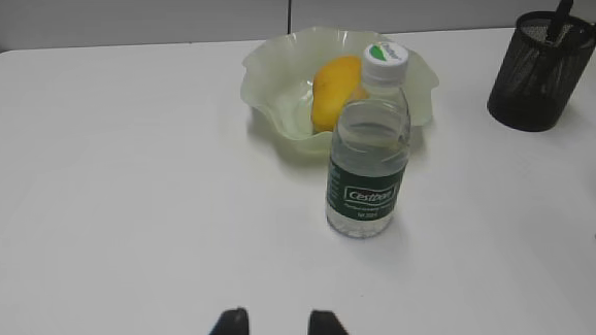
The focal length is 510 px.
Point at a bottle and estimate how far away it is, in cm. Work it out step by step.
Pixel: (372, 130)
Opposite edges: (333, 134), (407, 144)
Apparent size = sqrt((407 - 333)^2 + (144 - 134)^2) = 75 px
True size: about 5.8 cm
Depth = focal length * true size / apparent size = 510 * 5.8 / 75 = 39.4 cm
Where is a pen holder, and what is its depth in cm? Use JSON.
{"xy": [539, 73], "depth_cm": 51.8}
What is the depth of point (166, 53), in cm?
67.9
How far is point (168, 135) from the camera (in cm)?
56.1
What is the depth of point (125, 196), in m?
0.496
